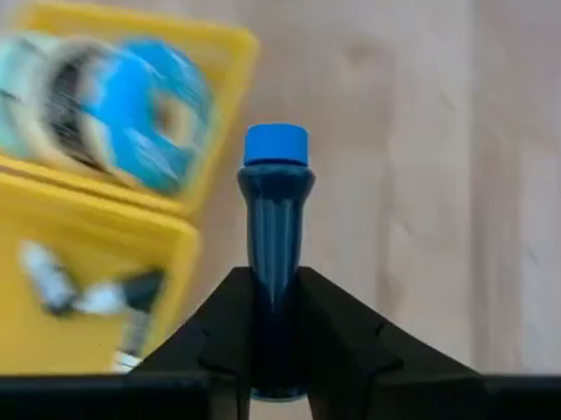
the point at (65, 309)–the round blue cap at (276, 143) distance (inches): 7.0
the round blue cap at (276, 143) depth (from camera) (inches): 4.1
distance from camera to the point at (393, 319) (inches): 8.8
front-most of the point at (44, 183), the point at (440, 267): point at (44, 183)
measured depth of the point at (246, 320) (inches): 3.0
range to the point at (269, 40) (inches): 12.1
